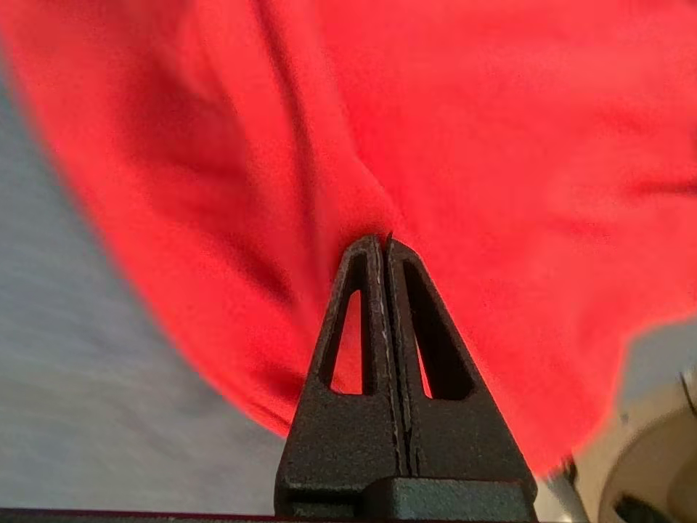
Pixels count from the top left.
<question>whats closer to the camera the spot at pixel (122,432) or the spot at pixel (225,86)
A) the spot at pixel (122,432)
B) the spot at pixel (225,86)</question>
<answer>B) the spot at pixel (225,86)</answer>
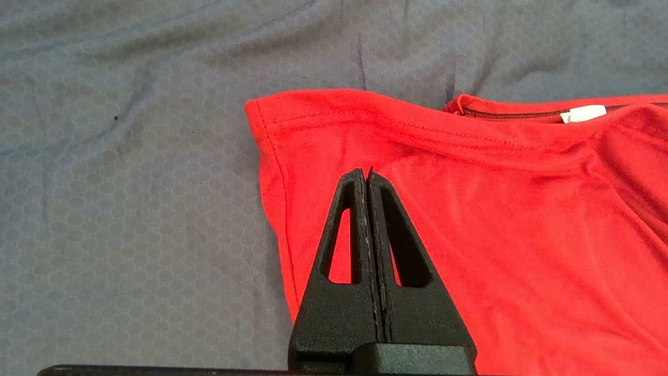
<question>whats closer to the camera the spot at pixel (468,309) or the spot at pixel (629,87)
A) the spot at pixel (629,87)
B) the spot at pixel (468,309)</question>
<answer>B) the spot at pixel (468,309)</answer>
